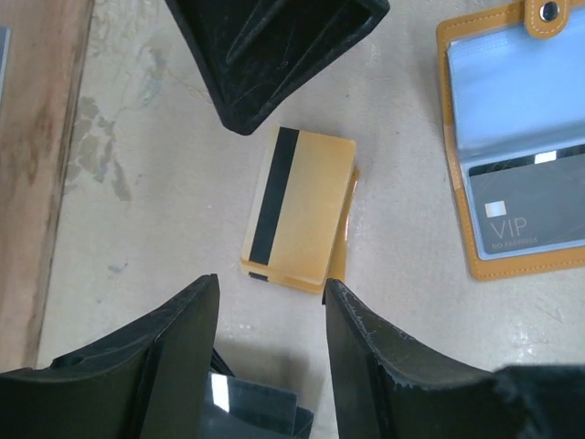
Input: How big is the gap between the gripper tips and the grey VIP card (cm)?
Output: ~18.4 cm
